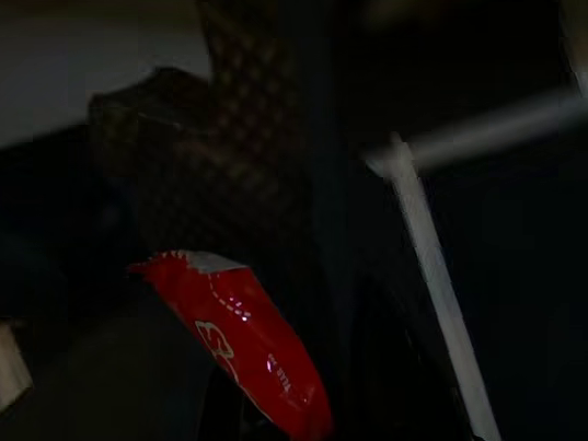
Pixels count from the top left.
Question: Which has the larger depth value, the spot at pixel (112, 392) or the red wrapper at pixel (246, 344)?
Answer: the spot at pixel (112, 392)

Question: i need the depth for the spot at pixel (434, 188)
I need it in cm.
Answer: approx. 61.5 centimeters

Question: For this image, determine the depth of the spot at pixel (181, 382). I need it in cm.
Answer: approx. 10.2 centimeters

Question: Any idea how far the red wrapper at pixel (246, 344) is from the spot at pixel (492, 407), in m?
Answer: approx. 0.665 meters

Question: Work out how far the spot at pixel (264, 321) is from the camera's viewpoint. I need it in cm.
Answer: approx. 6.7 centimeters

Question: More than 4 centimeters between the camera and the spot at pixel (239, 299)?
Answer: yes

